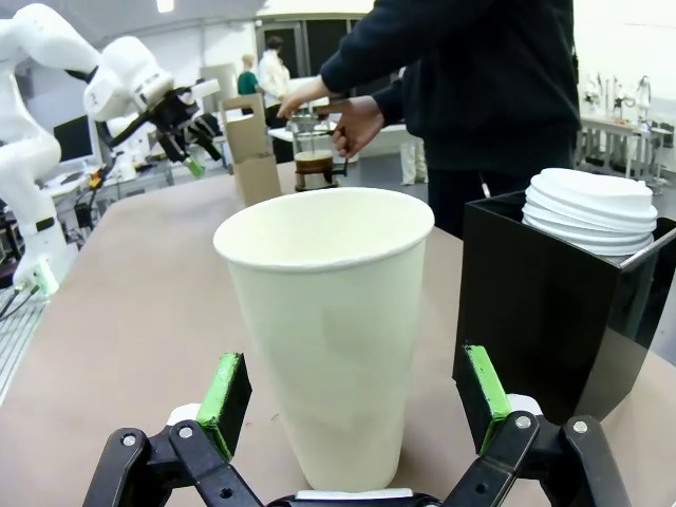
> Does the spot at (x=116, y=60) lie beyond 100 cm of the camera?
no
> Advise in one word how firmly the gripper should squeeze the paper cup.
Gently
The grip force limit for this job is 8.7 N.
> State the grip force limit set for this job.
The grip force limit is 8.7 N.
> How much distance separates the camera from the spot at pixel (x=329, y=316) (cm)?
12.8
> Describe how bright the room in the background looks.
The room is brightly lit, with pale walls that look close to washed out.
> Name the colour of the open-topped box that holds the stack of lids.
Black
